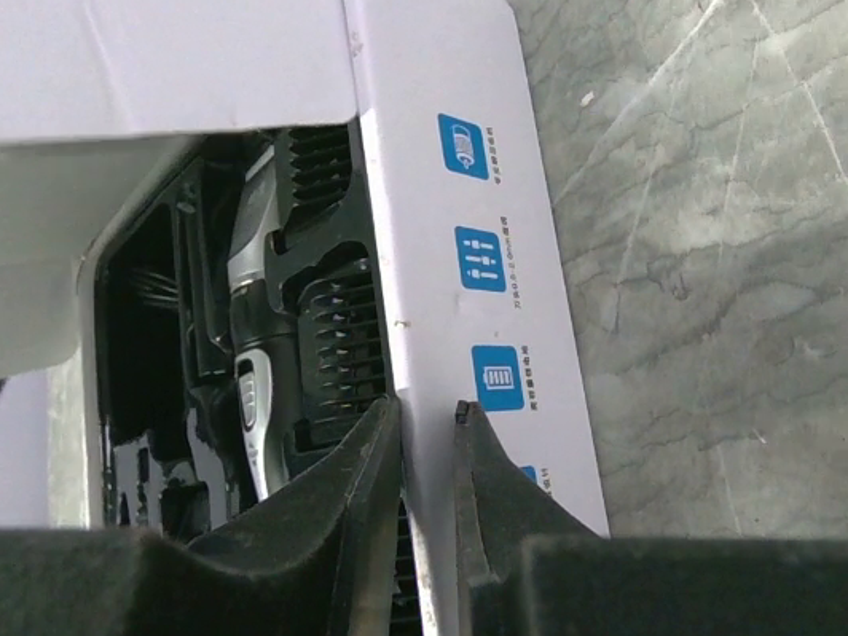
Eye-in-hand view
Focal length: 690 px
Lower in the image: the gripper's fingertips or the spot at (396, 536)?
the spot at (396, 536)
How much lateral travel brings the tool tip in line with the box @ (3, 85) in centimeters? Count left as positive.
6.9
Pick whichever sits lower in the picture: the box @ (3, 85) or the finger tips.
the finger tips
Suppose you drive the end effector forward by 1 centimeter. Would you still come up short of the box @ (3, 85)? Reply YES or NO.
YES
